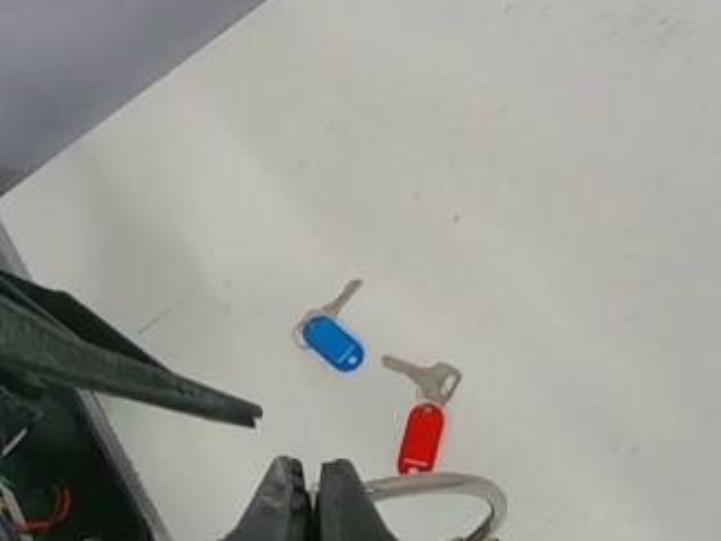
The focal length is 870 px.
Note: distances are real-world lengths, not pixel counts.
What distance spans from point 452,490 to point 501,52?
33.0 centimetres

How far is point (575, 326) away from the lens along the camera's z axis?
530 mm

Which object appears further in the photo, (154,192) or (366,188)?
(154,192)

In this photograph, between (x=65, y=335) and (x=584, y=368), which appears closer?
(x=65, y=335)

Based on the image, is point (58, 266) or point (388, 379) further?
point (58, 266)

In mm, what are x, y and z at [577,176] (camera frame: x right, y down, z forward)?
(142, -60, 584)

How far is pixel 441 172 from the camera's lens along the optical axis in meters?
0.62

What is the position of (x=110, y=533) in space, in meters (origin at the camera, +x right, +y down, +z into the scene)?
(-0.161, 0.168, 0.534)

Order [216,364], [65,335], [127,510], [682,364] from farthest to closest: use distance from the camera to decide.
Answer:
[216,364], [127,510], [682,364], [65,335]

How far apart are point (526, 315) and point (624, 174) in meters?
0.12

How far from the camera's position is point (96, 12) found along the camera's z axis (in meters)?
0.75

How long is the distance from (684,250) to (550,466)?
158mm

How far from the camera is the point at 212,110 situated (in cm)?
71.1

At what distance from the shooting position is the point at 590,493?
475 millimetres

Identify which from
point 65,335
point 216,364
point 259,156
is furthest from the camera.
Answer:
point 259,156

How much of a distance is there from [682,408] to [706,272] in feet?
0.29

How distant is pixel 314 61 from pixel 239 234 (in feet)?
0.53

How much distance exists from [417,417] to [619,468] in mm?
120

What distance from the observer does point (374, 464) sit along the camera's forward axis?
51.8 centimetres

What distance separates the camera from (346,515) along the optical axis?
111mm

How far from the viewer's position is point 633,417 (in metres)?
0.49

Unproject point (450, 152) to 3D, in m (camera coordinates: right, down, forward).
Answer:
(0.062, -0.081, 0.623)

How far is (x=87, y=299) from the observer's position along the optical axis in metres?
0.65
